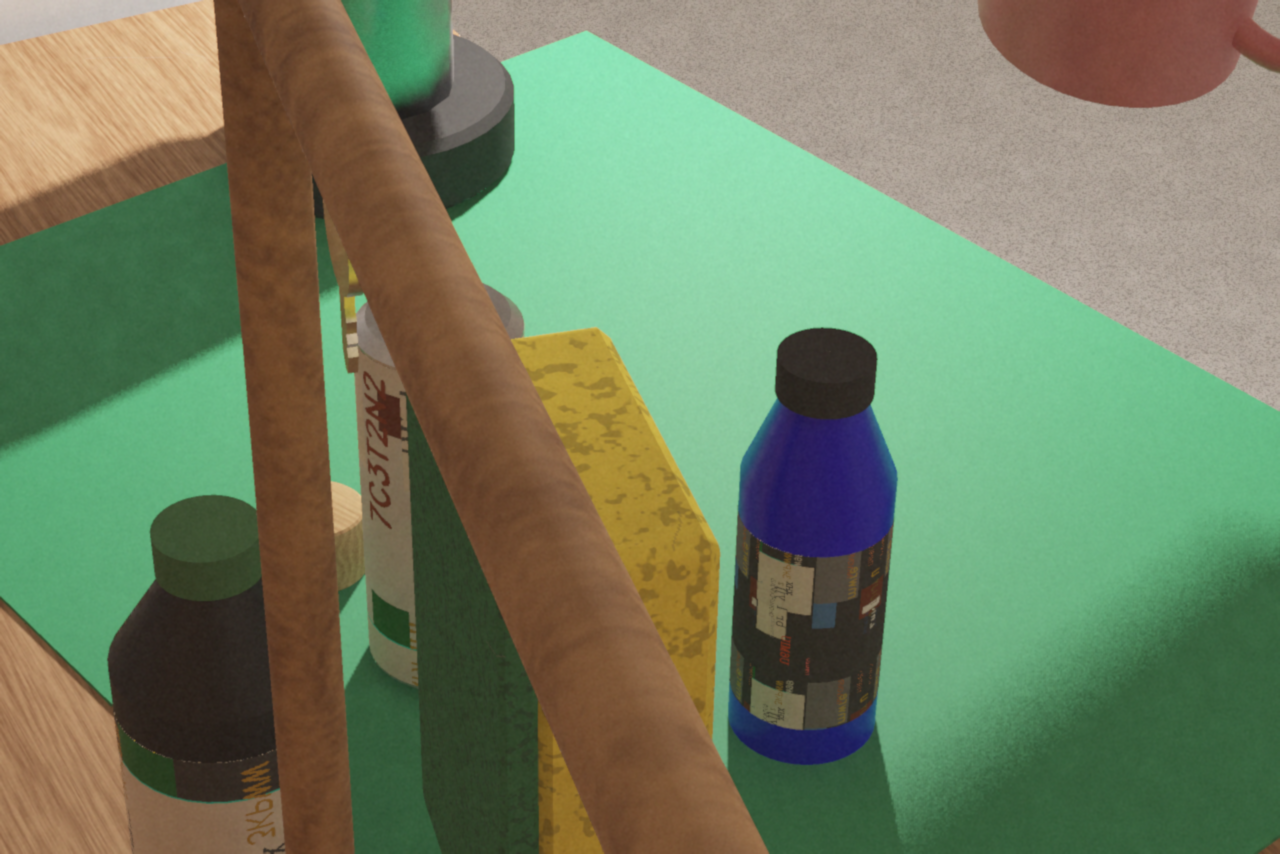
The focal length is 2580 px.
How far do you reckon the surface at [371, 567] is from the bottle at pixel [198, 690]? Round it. approximately 15 cm
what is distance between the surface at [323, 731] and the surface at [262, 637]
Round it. approximately 10 cm
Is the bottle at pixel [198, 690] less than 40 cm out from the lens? no
